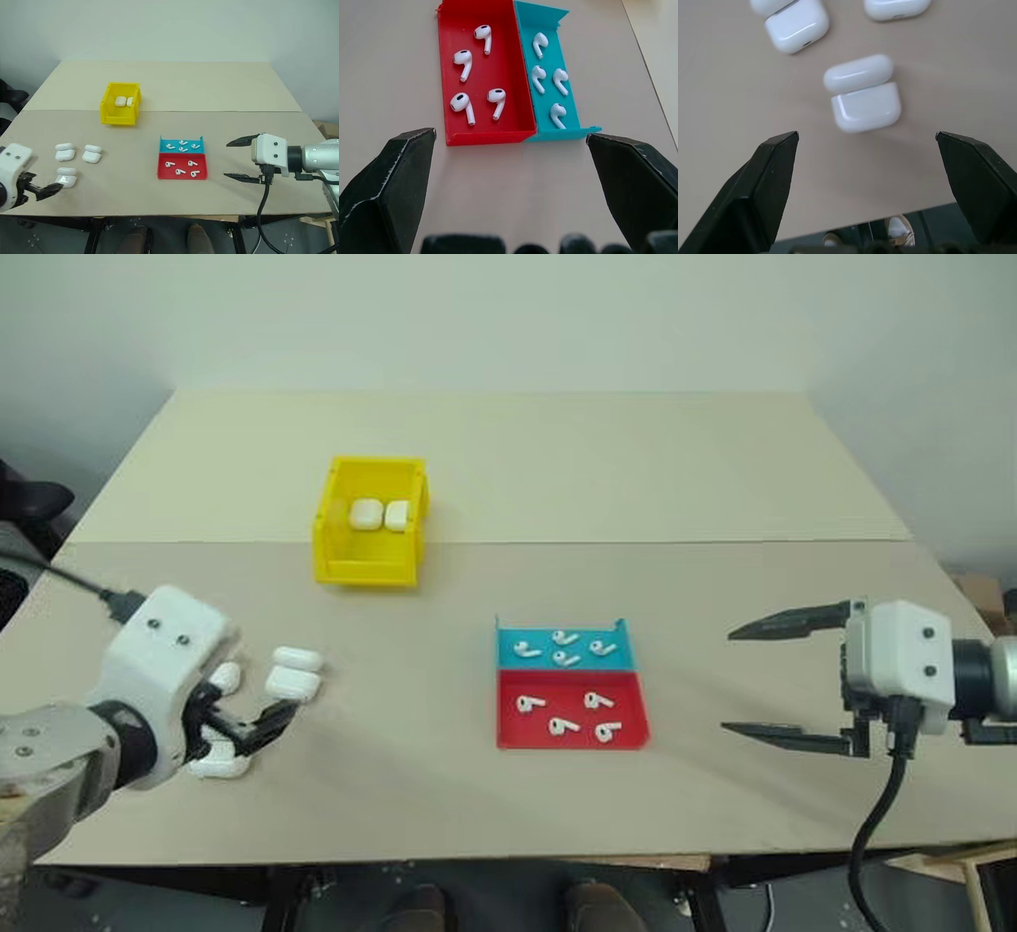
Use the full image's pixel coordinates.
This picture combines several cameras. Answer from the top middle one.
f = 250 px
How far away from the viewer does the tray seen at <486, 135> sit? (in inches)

~8.1 inches

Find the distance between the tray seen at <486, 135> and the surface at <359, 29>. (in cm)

~15.2 centimetres

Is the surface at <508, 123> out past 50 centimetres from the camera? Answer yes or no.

No

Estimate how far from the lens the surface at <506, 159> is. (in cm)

~23.1 centimetres

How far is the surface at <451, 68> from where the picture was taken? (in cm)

~23.9 centimetres

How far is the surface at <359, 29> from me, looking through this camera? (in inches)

~8.5 inches

